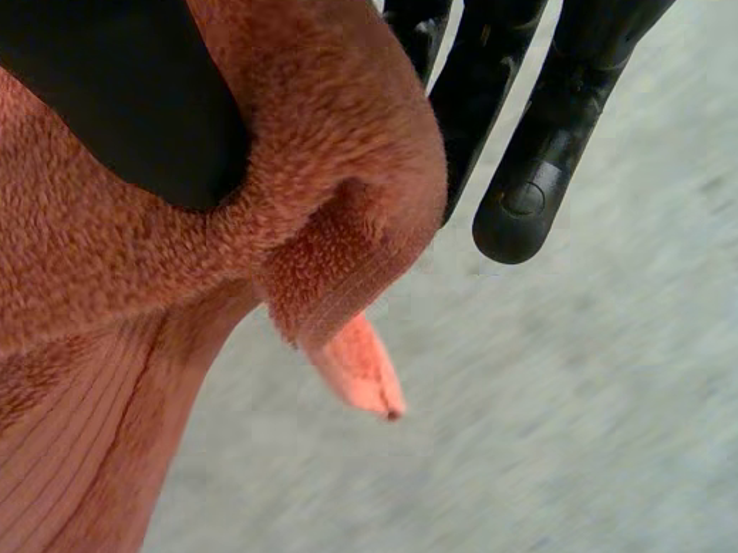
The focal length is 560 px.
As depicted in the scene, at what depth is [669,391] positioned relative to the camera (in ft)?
1.181

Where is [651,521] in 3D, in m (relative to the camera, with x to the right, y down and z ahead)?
(0.181, 0.157, 0.376)

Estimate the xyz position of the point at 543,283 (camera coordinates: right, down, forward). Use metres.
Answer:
(0.108, 0.004, 0.353)

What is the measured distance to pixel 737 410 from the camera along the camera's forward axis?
0.358 m

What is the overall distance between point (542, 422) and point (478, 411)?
4.1 cm

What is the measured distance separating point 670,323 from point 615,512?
0.129 meters

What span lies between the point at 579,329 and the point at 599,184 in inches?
3.54

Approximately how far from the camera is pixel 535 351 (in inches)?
14.25

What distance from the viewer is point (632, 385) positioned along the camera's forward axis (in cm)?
36.1

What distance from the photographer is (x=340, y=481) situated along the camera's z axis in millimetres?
393

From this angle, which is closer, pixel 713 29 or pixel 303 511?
pixel 713 29

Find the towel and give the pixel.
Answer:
[31,339]

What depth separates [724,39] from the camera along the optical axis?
1.042 feet

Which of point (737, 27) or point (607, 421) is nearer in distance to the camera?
point (737, 27)

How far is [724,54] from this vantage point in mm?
319

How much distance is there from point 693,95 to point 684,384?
174 mm

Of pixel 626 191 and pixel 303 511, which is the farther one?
pixel 303 511

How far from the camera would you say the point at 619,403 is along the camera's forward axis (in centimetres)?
36.4
